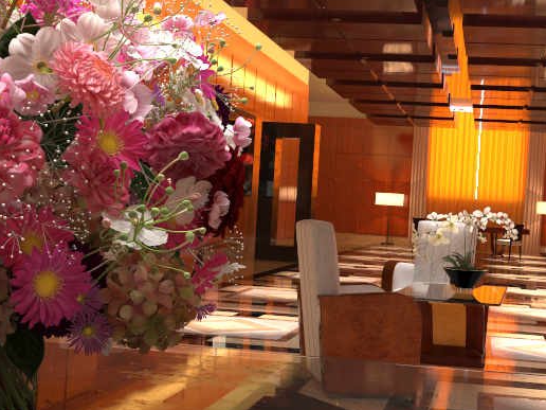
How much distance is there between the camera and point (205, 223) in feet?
3.69

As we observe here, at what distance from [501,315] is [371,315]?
5.17 m

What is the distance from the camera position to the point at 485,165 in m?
27.3

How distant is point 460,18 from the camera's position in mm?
14877

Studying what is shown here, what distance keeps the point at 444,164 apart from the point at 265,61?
36.8 feet

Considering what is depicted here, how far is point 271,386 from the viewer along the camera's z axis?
1.56 m

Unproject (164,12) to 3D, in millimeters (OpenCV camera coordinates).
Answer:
(-1389, -2485, 12283)

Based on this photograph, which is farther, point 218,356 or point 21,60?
point 218,356

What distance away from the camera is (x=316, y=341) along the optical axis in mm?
5139

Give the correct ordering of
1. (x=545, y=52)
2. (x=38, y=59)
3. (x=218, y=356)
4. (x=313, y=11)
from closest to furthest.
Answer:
(x=38, y=59) → (x=218, y=356) → (x=313, y=11) → (x=545, y=52)

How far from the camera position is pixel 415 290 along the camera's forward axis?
650cm

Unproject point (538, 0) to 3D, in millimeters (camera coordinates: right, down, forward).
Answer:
(2726, -2103, 9497)

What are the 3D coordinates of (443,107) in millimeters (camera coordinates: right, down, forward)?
(3646, -2077, 19810)

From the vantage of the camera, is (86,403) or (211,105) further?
(86,403)

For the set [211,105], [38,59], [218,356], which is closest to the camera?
[38,59]

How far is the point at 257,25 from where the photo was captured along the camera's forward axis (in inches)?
473

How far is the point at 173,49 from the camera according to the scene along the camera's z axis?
3.71 ft

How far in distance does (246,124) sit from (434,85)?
1594 cm

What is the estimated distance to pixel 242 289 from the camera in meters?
11.1

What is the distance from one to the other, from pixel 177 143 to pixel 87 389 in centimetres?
58

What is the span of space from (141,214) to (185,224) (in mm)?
115

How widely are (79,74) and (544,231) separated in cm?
2726

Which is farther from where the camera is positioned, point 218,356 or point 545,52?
point 545,52
